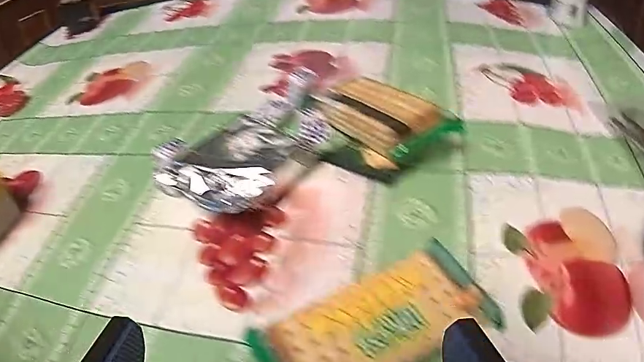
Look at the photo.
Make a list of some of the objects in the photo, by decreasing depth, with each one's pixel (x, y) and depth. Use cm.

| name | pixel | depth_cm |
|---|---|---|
| yellow biscuit packet | [390, 123] | 26.8 |
| crumpled silver foil wrapper | [252, 161] | 26.1 |

